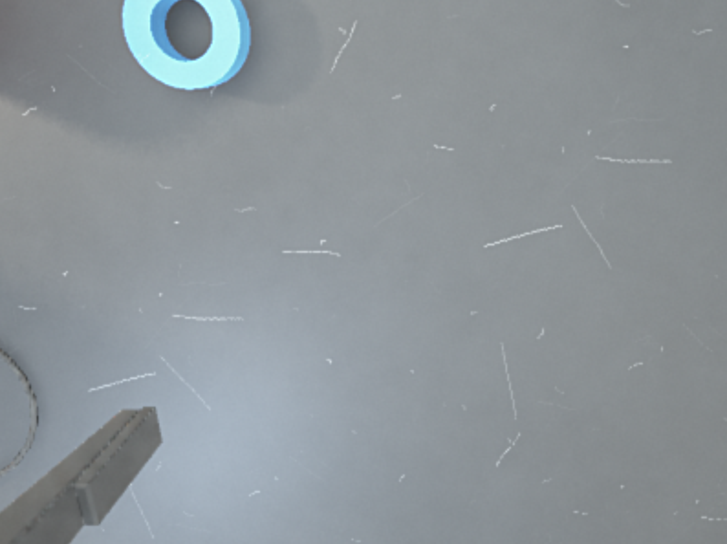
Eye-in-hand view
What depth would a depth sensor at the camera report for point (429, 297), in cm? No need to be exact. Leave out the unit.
39
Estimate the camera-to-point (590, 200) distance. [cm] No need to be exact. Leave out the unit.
36
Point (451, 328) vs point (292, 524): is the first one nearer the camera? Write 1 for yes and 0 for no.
1
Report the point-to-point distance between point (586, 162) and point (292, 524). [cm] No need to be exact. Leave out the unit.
32
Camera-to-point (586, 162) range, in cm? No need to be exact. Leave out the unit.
35
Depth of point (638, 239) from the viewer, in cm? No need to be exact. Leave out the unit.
37
